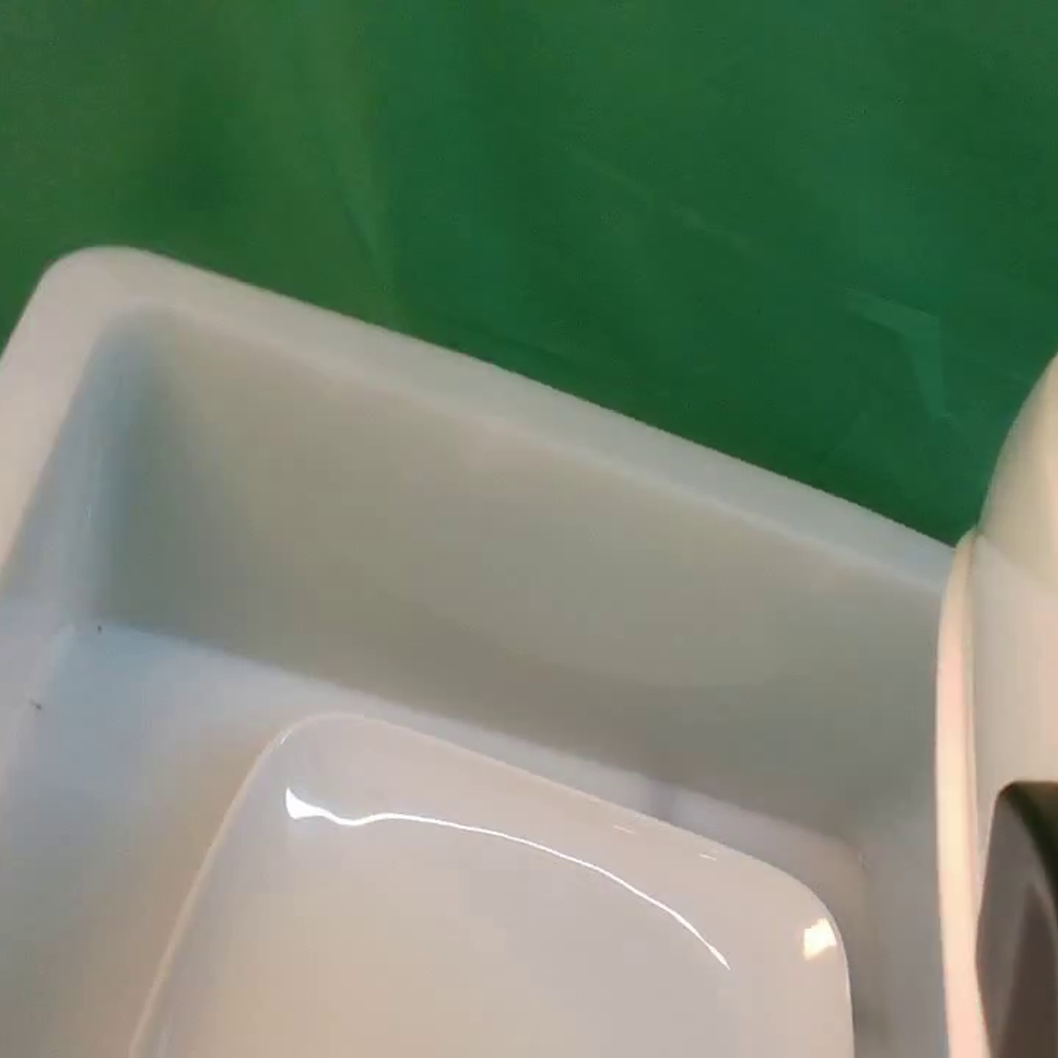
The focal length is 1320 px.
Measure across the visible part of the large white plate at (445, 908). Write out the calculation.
True span ≈ 22.7 cm
Edge pixels: (196, 886), (804, 886)
Apparent span = 804 − 196 = 608 px
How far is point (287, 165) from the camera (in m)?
0.398
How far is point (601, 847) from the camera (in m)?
0.487
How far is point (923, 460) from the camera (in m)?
0.464
